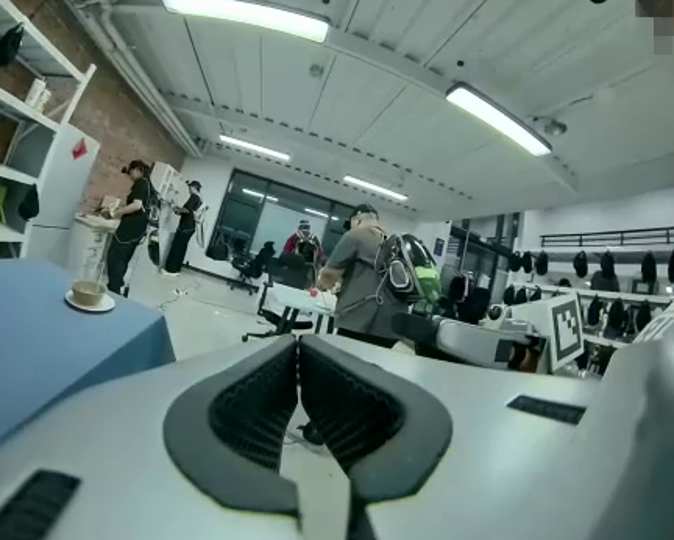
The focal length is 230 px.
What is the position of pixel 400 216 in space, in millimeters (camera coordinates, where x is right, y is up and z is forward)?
(1361, 1104, 4914)

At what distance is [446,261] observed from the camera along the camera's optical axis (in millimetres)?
5119

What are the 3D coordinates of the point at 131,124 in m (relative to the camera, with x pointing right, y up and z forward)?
(-2.666, 1.827, 1.953)

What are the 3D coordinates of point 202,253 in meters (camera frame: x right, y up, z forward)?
(-2.620, 0.243, 4.125)

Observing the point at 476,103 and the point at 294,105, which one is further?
the point at 294,105

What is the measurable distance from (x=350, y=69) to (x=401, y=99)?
23.67 inches

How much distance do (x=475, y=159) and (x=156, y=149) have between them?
4775 mm

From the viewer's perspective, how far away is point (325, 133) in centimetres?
296.0

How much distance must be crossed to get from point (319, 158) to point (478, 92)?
2960 mm

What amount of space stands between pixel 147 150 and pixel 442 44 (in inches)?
155.95

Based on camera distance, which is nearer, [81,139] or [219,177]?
[81,139]

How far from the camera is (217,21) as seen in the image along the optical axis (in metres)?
1.122

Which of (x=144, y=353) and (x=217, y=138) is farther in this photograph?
(x=217, y=138)

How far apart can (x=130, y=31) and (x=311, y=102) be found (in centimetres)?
225.9

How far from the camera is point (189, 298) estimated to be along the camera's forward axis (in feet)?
9.208

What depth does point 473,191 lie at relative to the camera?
361.9 cm

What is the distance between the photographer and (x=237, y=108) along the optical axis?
260.6 centimetres

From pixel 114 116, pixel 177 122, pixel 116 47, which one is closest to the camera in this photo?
pixel 116 47

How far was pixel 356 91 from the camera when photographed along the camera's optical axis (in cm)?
195.1

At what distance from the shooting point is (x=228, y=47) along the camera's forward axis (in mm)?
1453

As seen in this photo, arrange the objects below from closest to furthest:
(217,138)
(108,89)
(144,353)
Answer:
1. (144,353)
2. (108,89)
3. (217,138)

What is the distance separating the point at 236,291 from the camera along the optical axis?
4.055m

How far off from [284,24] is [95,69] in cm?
213.5
